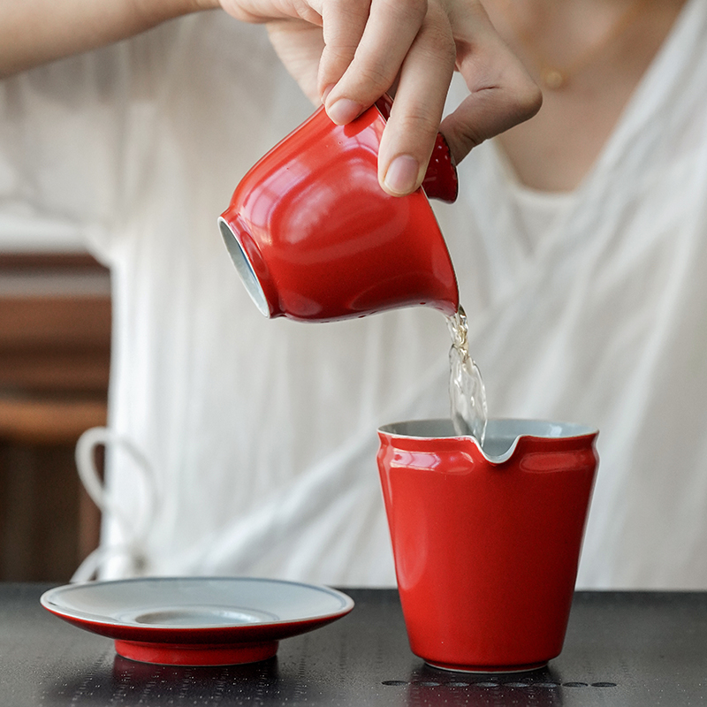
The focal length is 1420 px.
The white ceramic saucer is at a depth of 19.6 inches.
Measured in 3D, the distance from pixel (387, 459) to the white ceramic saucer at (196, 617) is 3.7 inches.
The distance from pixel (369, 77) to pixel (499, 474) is 5.2 inches.
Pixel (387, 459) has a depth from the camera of 18.3 inches.
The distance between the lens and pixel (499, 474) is 17.5 inches.
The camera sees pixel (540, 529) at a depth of 17.7 inches.
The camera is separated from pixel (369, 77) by 17.9 inches.
